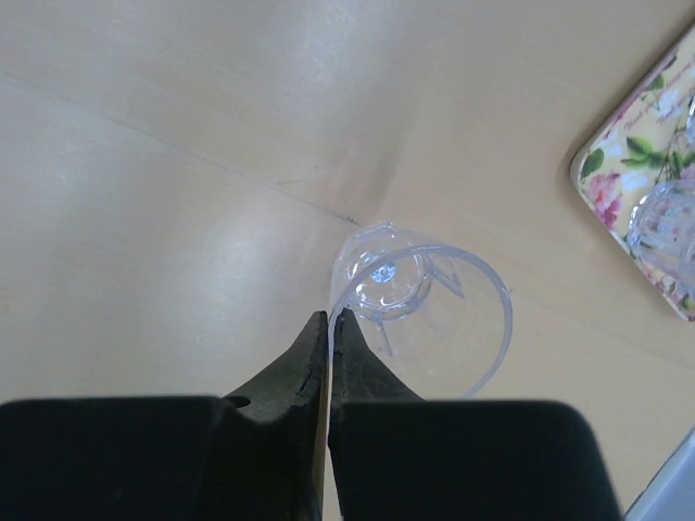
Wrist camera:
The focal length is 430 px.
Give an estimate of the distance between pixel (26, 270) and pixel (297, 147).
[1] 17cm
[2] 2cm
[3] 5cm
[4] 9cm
1
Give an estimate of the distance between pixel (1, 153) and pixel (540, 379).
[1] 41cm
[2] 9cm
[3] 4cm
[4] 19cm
1
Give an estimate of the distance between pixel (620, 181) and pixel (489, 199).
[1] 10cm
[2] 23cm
1
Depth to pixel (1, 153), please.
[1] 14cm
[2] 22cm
2
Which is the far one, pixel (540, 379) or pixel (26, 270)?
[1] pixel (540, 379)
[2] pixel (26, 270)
1
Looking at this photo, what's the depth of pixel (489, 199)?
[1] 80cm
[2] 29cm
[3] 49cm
2
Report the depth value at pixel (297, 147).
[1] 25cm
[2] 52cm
1
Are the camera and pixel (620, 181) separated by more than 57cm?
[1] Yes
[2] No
2
